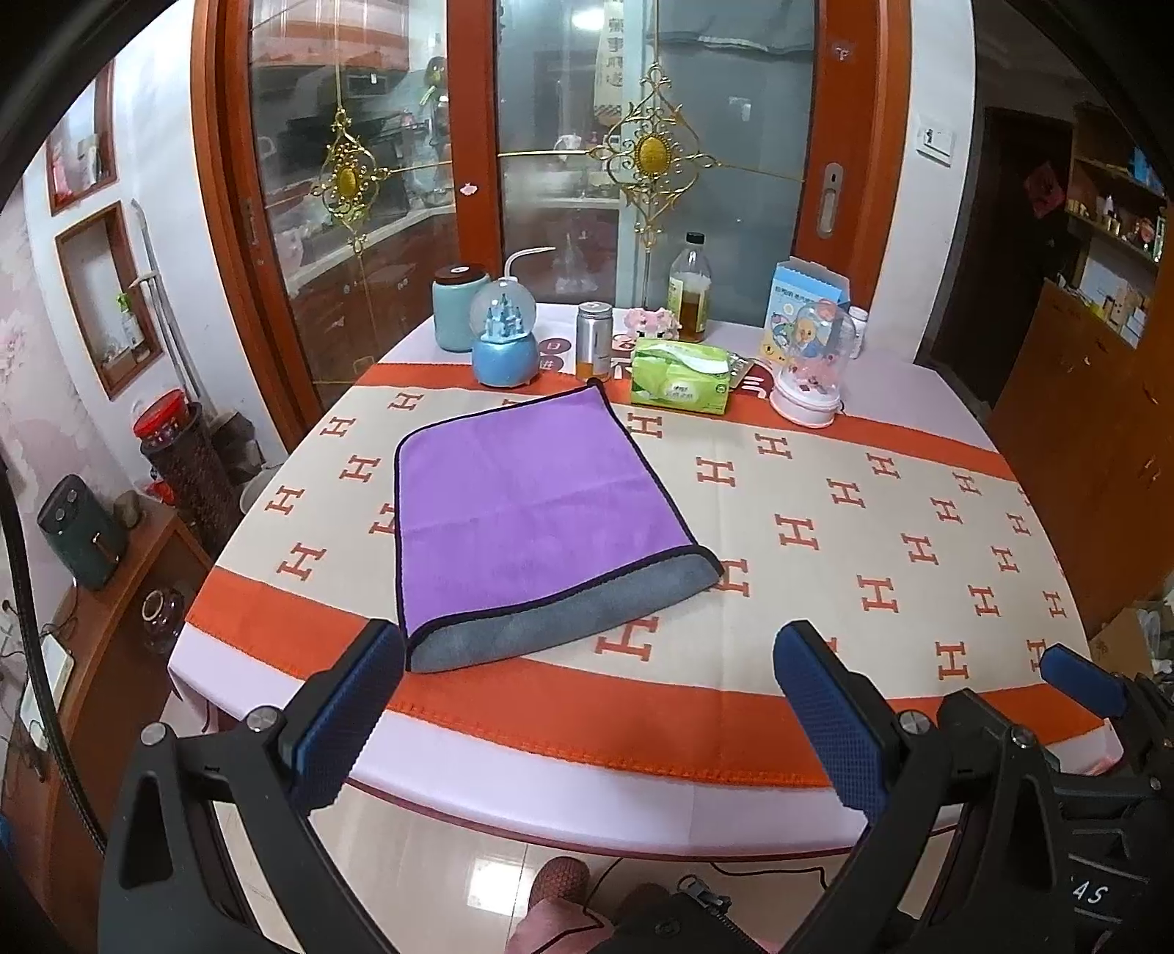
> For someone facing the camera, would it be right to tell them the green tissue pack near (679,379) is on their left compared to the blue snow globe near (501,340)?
Yes
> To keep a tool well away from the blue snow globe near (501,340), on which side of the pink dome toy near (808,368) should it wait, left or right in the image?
Right
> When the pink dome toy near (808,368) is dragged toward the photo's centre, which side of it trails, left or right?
Right
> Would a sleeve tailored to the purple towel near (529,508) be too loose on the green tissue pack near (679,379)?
Yes
